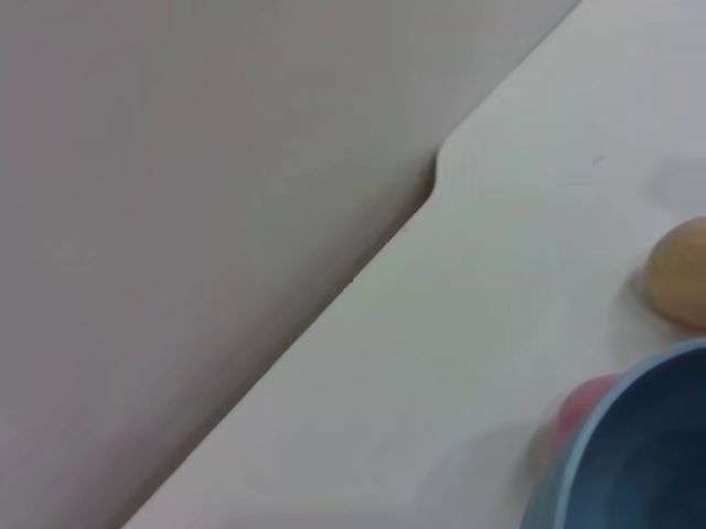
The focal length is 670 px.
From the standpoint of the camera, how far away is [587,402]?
298 mm

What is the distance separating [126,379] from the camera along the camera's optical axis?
0.331m

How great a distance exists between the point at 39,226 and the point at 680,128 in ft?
1.320

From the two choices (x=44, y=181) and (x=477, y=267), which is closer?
(x=44, y=181)

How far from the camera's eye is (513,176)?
0.449 metres

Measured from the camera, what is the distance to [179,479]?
34.3 centimetres

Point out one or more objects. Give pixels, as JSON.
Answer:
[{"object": "pink ball", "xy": [580, 406]}]

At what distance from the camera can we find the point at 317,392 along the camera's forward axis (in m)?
0.363

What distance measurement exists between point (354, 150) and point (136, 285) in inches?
6.15

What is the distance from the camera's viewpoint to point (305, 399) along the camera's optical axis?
36.1 centimetres

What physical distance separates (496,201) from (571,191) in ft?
0.155

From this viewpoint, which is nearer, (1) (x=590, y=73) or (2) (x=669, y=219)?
(2) (x=669, y=219)

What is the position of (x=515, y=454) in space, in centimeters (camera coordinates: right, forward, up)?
(8.2, 32.5, -9.0)

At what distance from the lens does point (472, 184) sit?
1.476ft

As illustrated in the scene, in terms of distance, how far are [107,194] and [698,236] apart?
0.282 m

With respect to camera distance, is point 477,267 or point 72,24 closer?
point 72,24

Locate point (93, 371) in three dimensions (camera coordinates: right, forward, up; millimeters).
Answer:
(-116, 312, -48)

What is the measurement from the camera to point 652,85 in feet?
1.609
